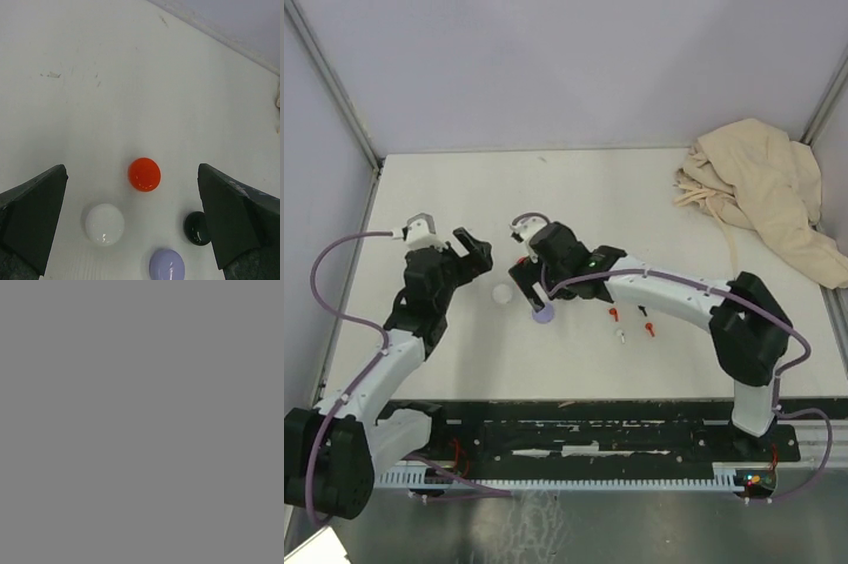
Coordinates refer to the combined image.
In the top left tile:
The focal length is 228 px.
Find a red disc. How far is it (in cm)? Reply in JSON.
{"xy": [144, 174], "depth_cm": 32.0}
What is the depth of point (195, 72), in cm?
48.2
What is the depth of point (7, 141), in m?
0.267
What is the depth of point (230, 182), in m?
0.109
